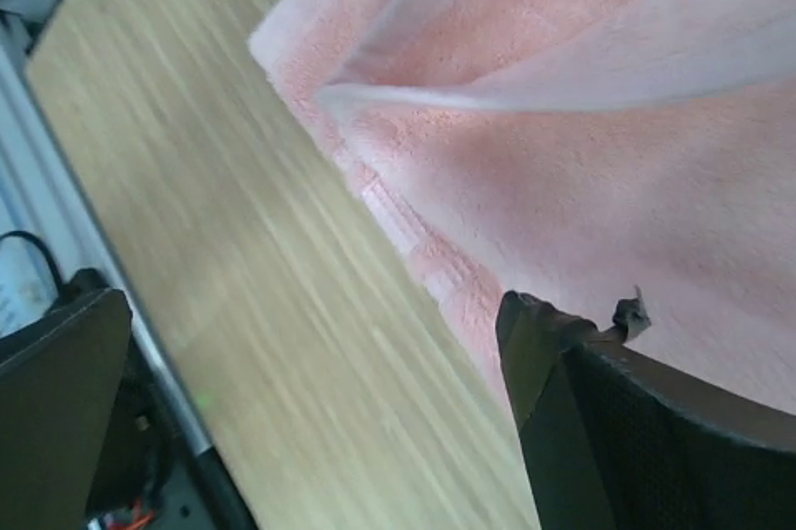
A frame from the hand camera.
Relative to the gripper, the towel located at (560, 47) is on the right.
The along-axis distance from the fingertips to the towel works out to 0.11 m.
